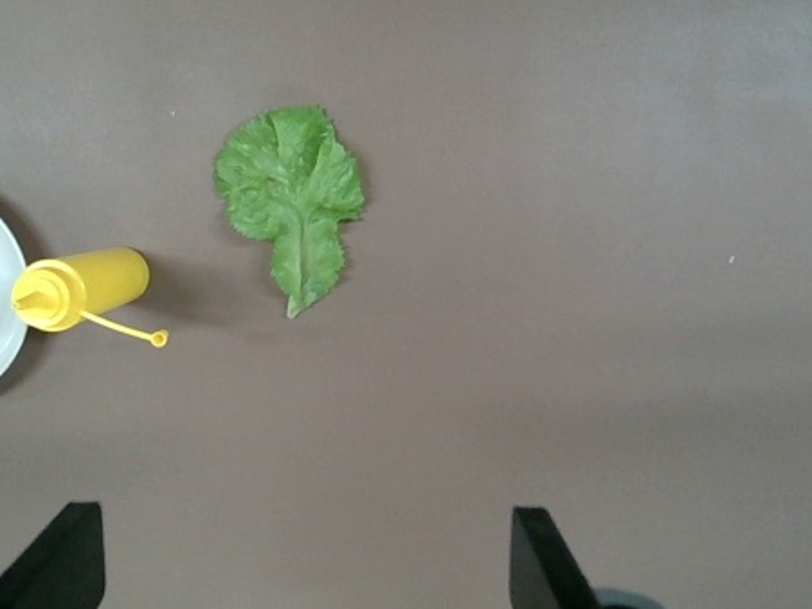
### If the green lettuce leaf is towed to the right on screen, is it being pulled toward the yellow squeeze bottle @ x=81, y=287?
No.

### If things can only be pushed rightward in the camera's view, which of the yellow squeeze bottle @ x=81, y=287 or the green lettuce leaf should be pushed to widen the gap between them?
The green lettuce leaf.

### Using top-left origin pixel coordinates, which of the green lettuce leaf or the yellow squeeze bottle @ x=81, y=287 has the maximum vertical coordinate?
The yellow squeeze bottle.

